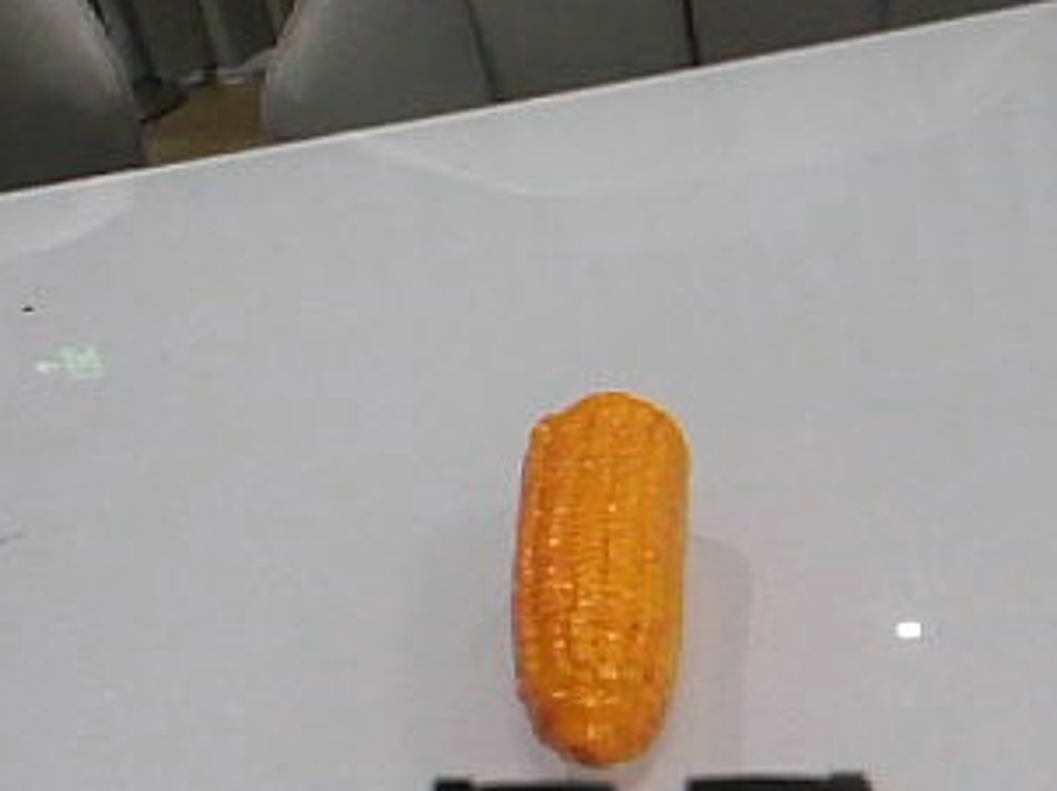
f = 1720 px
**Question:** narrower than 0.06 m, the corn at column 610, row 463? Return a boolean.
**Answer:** true

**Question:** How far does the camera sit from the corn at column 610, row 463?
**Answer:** approx. 0.446 m

